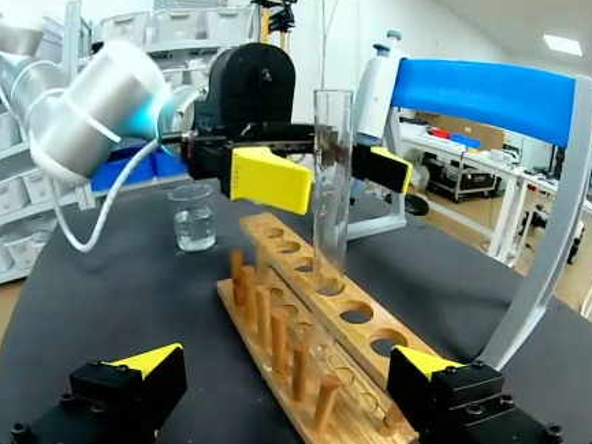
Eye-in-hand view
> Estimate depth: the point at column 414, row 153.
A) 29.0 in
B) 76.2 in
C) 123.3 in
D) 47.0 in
C
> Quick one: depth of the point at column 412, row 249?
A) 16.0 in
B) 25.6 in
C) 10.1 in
A
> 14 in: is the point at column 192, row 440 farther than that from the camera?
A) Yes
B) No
B
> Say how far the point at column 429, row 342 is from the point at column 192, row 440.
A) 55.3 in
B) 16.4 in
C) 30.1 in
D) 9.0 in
D
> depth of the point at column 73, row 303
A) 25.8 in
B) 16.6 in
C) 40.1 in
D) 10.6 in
D
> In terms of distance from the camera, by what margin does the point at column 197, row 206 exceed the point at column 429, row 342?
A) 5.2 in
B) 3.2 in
A
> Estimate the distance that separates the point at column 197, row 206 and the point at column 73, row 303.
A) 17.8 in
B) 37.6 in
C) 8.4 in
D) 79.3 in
C
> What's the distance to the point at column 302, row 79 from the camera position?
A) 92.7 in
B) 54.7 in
A
